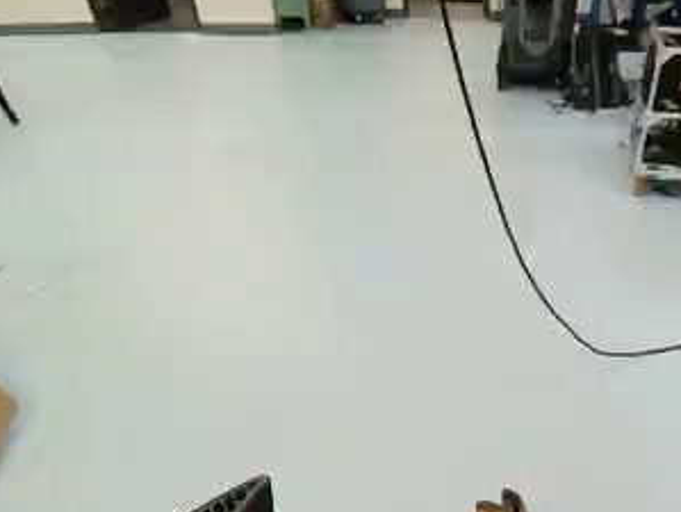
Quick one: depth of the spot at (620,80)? 3.83m
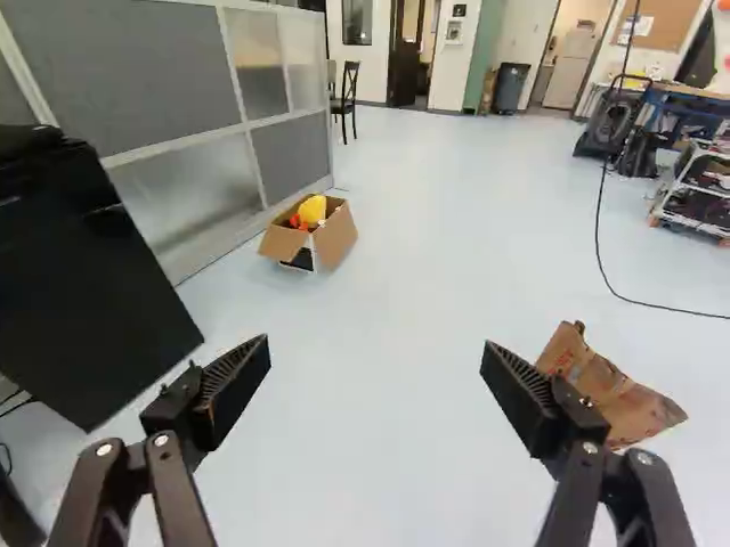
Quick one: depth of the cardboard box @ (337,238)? 1.62m
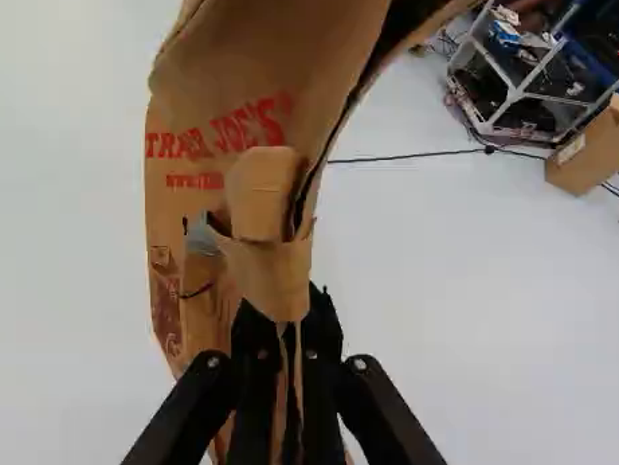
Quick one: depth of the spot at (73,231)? 0.93m
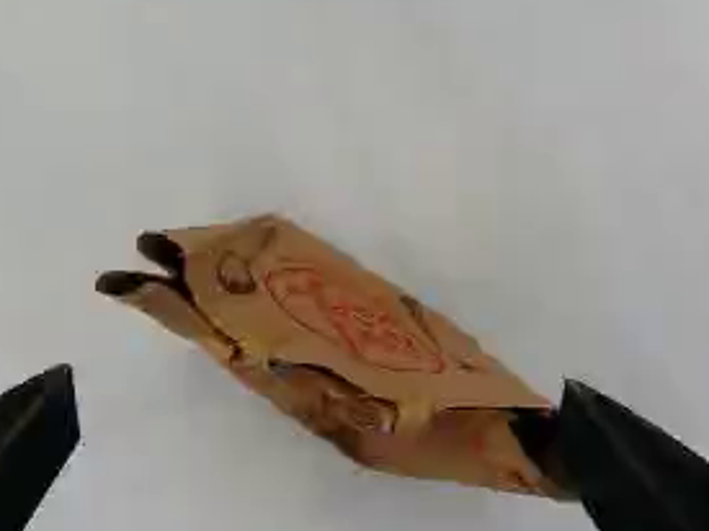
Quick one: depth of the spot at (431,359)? 0.56m
